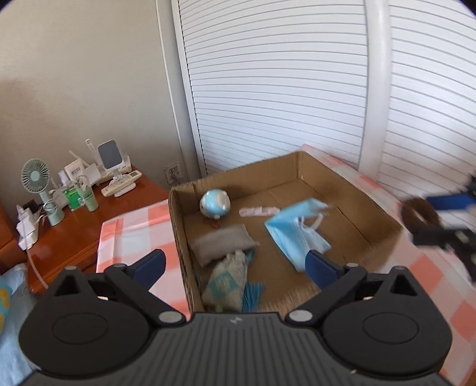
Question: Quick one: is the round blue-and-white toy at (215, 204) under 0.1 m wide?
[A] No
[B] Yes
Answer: [B] Yes

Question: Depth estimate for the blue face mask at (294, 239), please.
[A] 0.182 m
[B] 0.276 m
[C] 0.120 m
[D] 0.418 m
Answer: [B] 0.276 m

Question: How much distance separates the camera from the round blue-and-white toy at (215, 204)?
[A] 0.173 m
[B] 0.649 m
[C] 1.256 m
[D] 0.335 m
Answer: [D] 0.335 m

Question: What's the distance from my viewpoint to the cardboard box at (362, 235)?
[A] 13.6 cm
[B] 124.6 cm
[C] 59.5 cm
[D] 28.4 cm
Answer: [D] 28.4 cm

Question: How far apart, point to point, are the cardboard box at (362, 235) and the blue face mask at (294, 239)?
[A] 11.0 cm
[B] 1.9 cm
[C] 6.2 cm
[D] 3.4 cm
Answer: [A] 11.0 cm

